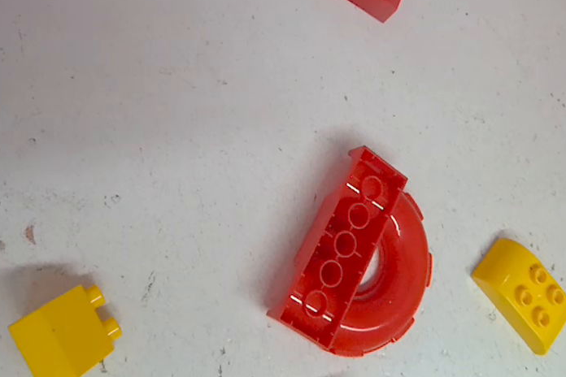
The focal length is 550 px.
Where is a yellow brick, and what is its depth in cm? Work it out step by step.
Position in the image: (514, 279)
Edges: (501, 313), (548, 274)
Span in pixels = sqrt((548 - 501)^2 + (313 - 274)^2) = 61 px
Actual span ≈ 3.5 cm
Distance from the camera = focal length * actual span / span in pixels = 550 * 3.5 / 61 = 31.6 cm
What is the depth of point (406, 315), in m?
0.300
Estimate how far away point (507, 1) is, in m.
0.372
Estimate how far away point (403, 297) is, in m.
0.301
